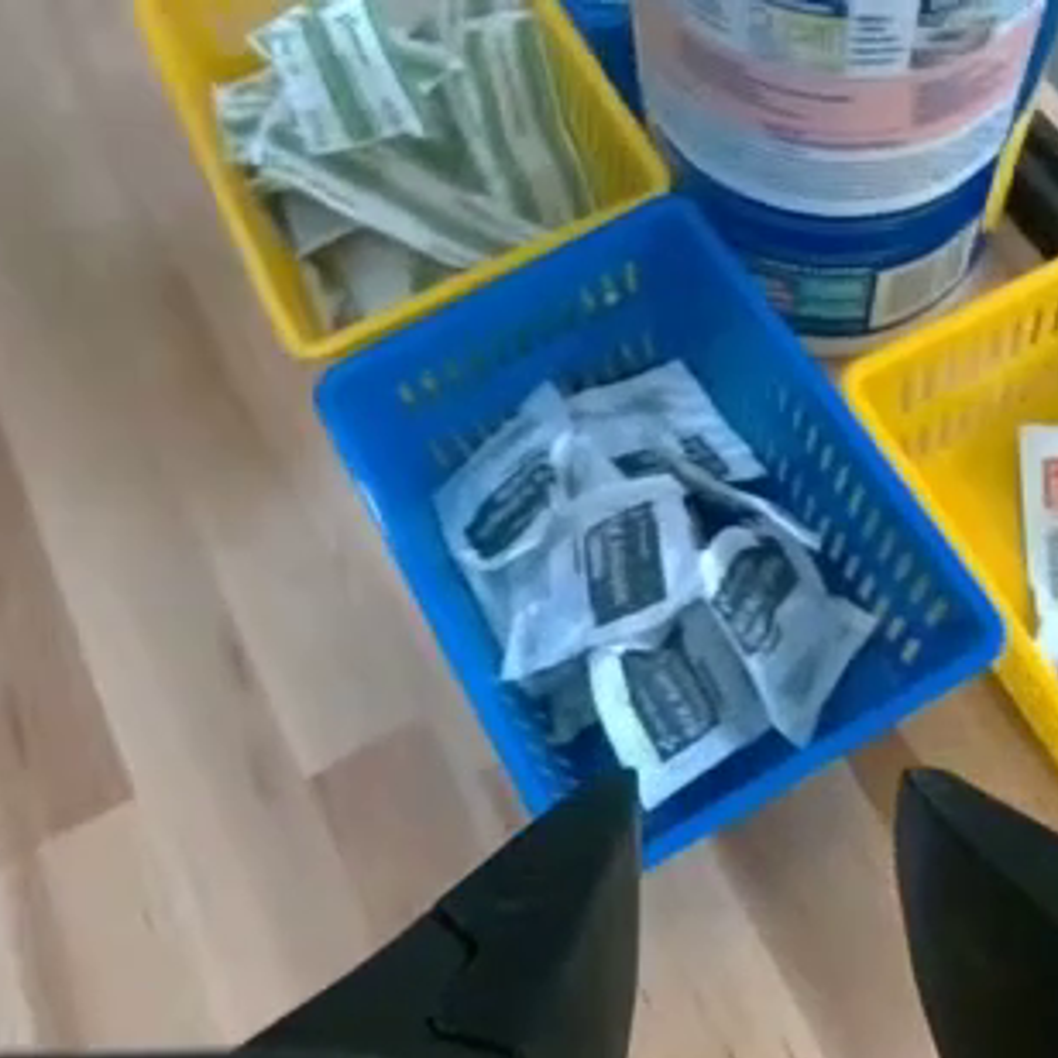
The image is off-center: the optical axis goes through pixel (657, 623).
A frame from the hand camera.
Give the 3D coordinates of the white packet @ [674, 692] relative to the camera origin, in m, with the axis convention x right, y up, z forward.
(0.000, -0.018, 0.276)

